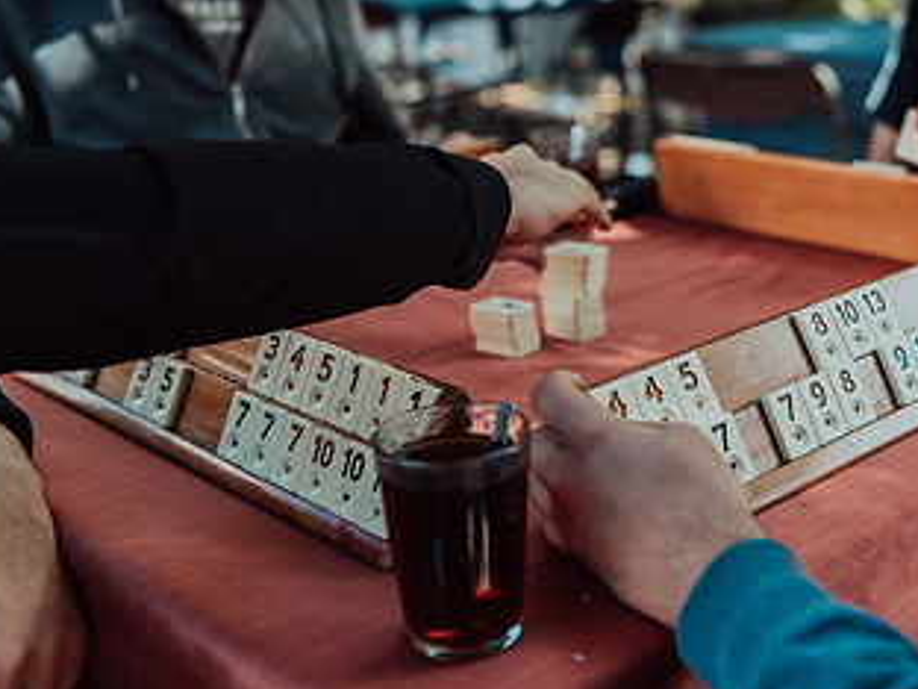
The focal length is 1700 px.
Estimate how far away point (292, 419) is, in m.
0.852
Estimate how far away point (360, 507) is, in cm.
79.8
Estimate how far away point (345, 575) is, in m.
0.777
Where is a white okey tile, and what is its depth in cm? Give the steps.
Position in the image: (322, 469)
Edges: (316, 504), (325, 428)
Apparent size = √((325 - 316)² + (504 - 428)²) = 77 px
Real size ≈ 3.7 cm
Depth = focal length · real size / apparent size = 1700 · 3.7 / 77 = 81.7 cm
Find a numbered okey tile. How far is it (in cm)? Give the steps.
Position in the image: (289, 451)
Edges: (280, 487), (301, 416)
Apparent size = √((301 - 280)² + (487 - 416)²) = 74 px
Real size ≈ 3.6 cm
Depth = focal length · real size / apparent size = 1700 · 3.6 / 74 = 82.7 cm
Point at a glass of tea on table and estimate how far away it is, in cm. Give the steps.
Position in the image: (457, 525)
Edges: (451, 404), (463, 658)
Apparent size = √((463 - 451)² + (658 - 404)²) = 254 px
Real size ≈ 10.7 cm
Depth = focal length · real size / apparent size = 1700 · 10.7 / 254 = 71.6 cm
